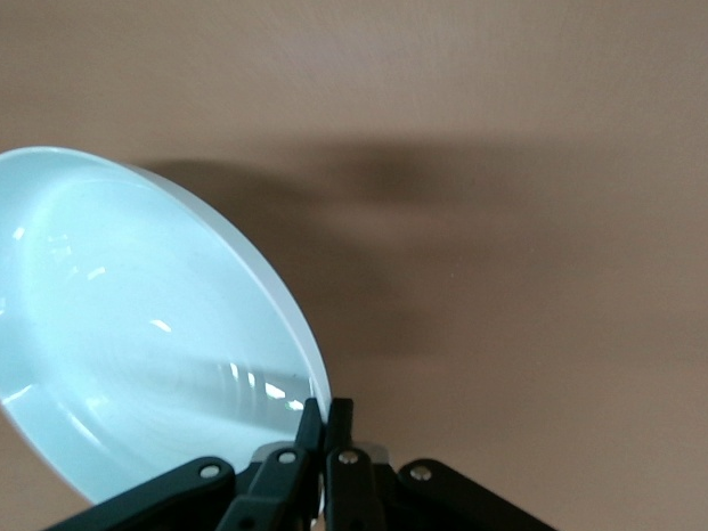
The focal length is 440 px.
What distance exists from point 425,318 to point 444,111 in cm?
11.1

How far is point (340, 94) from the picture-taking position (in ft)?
0.682

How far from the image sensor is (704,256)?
8.99 inches

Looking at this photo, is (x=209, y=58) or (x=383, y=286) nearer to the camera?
(x=209, y=58)

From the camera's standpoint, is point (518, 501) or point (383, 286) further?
point (518, 501)

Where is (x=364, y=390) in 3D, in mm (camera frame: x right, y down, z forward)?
(6, 76, 268)

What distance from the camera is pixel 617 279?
0.235 m

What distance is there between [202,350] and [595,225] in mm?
200

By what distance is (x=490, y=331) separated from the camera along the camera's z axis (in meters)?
0.250

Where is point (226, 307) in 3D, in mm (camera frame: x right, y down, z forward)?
(-49, 16, 169)

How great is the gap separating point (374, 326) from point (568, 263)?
11.0 cm

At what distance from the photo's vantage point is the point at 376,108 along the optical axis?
0.209m

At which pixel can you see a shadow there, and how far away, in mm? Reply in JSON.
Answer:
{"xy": [324, 242], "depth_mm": 235}

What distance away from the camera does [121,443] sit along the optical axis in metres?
0.207

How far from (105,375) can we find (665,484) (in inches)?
13.48

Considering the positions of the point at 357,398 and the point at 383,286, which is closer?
the point at 383,286

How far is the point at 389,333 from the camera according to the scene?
253mm

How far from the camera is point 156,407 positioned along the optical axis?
19.9 cm
